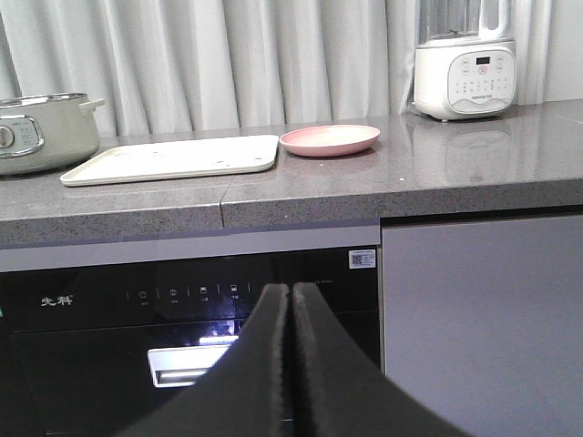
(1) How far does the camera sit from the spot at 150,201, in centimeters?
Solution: 67.7 centimeters, roughly.
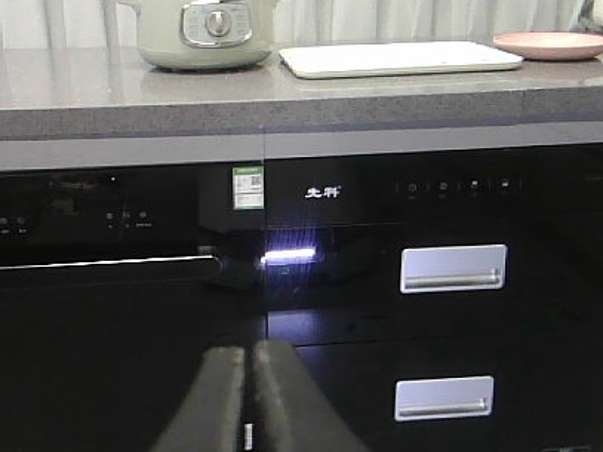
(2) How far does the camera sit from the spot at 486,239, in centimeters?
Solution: 113.6 centimeters, roughly.
